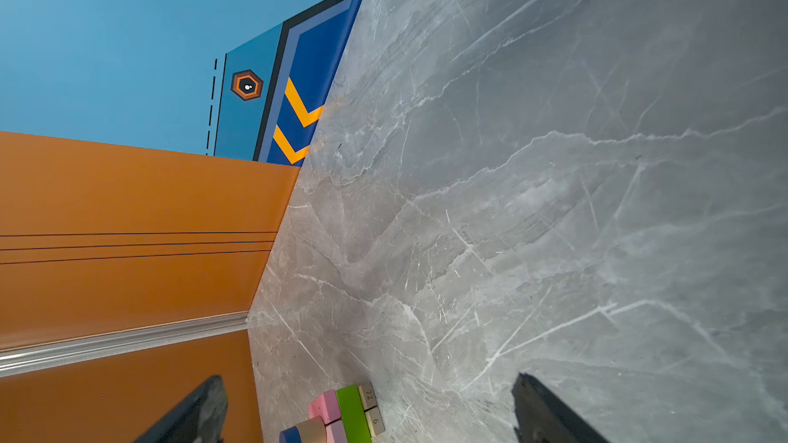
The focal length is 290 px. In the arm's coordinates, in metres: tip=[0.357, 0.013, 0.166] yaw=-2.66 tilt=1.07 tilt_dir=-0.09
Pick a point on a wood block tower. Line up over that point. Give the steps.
Wood block tower: at (339, 421)
Going straight down, the gripper lands at: (575, 315)
Offset right in the image ≈ -0.217 m
Offset up in the image ≈ -0.151 m
Image right, in the arm's axes = (cos(yaw), sin(yaw)) = (cos(-2.66), sin(-2.66)) = (-0.886, -0.463)
Image up, in the arm's axes = (-sin(yaw), cos(yaw)) = (0.463, -0.886)
Move = offset right · image right + offset up · image up = -0.217 · (-0.886, -0.463) + (-0.151) · (0.463, -0.886) = (0.122, 0.234) m
Goal = tip + move = (0.357, 0.013) + (0.122, 0.234) = (0.479, 0.247) m
Length of the move = √(0.122² + 0.234²) = 0.264 m
Lined up before moving (within 0.02 m)? 0.264 ≥ 0.02, so no
